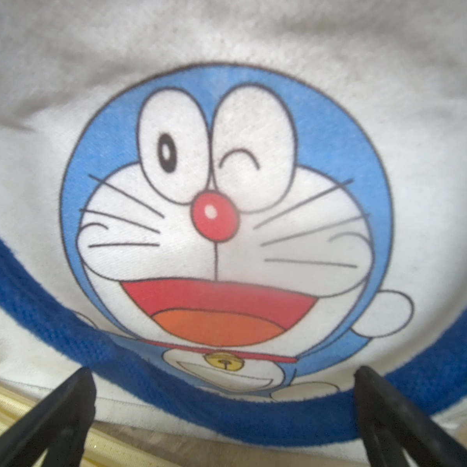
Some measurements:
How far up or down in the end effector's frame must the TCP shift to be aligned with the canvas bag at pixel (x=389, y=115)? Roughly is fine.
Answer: 8 centimetres up
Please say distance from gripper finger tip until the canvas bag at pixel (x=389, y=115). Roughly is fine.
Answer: 9 centimetres
